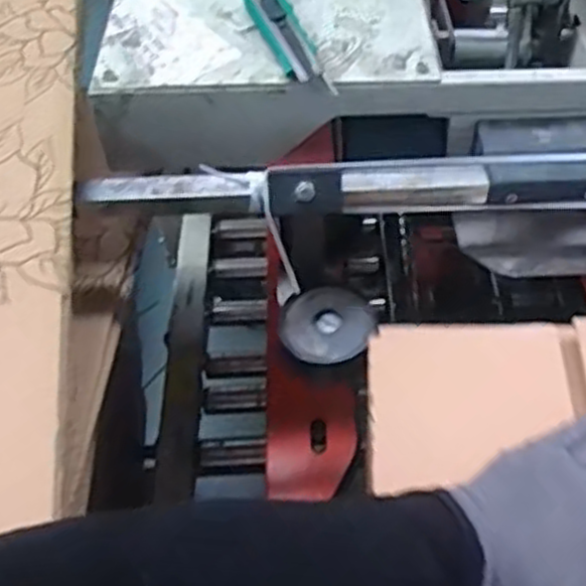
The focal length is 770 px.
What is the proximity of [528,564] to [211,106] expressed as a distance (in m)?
0.370

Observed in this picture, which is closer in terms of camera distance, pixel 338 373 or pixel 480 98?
pixel 480 98

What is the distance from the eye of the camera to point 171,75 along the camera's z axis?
1.868 feet

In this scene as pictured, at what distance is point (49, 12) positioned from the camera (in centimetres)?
62.9

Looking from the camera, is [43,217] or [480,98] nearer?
[43,217]

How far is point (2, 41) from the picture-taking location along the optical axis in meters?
0.610

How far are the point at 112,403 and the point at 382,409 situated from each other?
20.64 inches

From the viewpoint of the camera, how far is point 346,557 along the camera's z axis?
416mm

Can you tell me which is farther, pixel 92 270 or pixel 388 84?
pixel 92 270

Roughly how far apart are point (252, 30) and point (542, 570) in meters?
0.428

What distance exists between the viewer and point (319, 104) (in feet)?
1.839

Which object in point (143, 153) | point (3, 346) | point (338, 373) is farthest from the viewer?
point (338, 373)

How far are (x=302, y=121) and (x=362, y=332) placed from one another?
168mm

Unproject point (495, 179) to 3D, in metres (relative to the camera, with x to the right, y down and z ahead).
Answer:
(0.151, -0.084, 0.556)

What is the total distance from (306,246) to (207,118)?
13.4 centimetres

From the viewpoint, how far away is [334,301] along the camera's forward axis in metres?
0.624

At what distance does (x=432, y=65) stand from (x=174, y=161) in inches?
8.67

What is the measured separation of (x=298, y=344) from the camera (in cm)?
60.2

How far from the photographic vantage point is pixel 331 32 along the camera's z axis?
0.590 metres

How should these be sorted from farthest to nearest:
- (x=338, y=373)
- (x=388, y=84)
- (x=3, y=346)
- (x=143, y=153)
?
(x=338, y=373), (x=143, y=153), (x=388, y=84), (x=3, y=346)

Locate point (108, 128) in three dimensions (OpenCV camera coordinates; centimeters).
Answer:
(-14.4, -13.0, 59.8)

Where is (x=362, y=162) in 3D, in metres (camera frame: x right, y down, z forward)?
(0.053, -0.099, 0.567)

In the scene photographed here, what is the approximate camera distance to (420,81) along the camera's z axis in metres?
0.557
